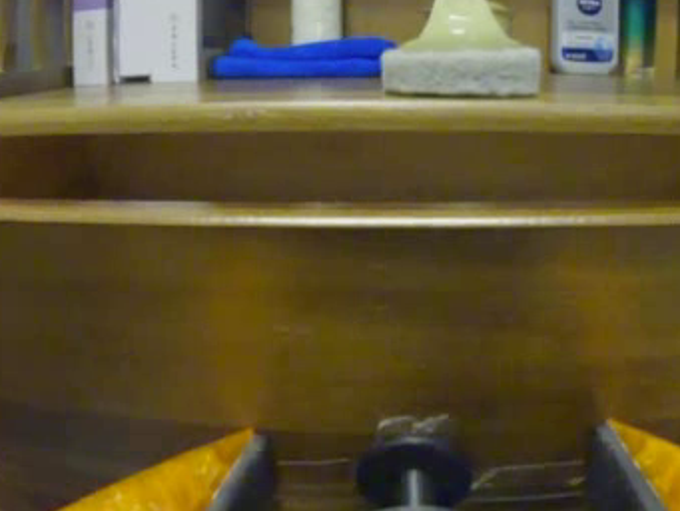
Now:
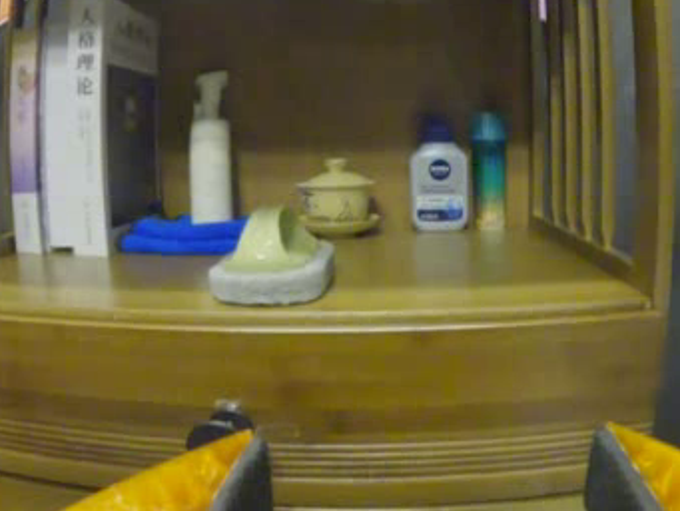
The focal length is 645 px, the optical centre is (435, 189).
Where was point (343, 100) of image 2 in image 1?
out of view
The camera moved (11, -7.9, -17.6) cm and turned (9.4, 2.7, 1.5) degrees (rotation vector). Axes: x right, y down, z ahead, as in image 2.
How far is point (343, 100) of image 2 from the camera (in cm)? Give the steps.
Same point in image 1: out of view, so can't triangulate
Depth ≈ 77.5 cm
